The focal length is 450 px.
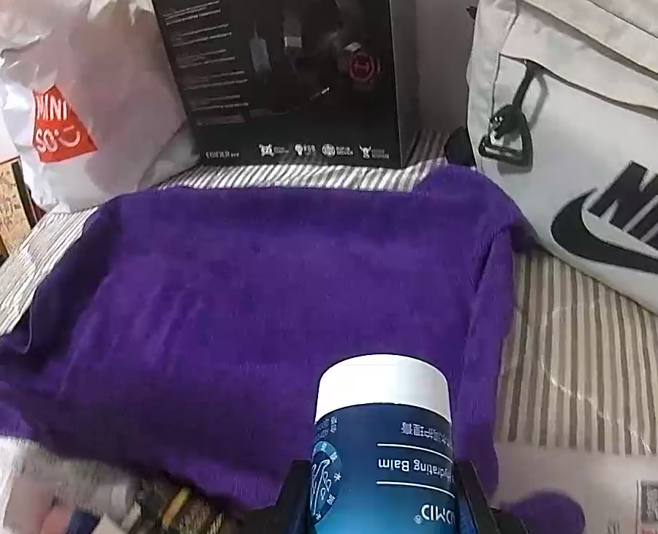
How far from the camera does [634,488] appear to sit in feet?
0.50

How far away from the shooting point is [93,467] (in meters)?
0.22

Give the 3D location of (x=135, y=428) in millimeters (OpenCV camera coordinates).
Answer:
(-115, 88, 232)

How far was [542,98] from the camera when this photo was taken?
0.23 m

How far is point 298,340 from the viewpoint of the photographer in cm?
25.9

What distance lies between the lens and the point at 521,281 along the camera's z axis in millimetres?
270

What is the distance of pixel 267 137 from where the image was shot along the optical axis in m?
0.41

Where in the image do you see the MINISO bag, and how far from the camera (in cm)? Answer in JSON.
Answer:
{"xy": [65, 75], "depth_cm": 31.4}

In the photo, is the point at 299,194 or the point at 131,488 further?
the point at 299,194

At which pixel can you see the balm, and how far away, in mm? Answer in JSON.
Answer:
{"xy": [382, 520], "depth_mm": 77}

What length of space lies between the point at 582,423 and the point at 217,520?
0.610 ft

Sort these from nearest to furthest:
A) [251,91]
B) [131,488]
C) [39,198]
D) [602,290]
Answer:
1. [131,488]
2. [602,290]
3. [251,91]
4. [39,198]

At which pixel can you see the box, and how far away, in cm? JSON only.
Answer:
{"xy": [286, 39], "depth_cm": 33.5}

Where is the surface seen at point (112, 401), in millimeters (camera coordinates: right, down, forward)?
(-139, 77, 251)

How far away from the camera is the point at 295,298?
0.932 ft

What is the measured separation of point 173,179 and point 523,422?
1.341 ft

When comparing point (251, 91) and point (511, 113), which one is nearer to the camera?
point (511, 113)

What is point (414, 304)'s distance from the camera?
261 mm

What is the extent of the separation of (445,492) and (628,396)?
178 millimetres

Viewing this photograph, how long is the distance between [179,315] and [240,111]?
0.21 metres
